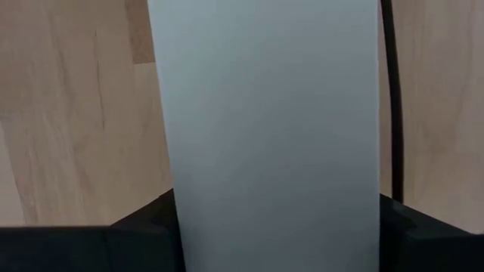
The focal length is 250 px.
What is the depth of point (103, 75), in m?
0.135
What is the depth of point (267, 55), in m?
0.061
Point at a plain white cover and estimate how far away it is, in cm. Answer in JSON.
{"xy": [265, 128], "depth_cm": 6.4}
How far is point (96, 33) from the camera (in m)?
0.133
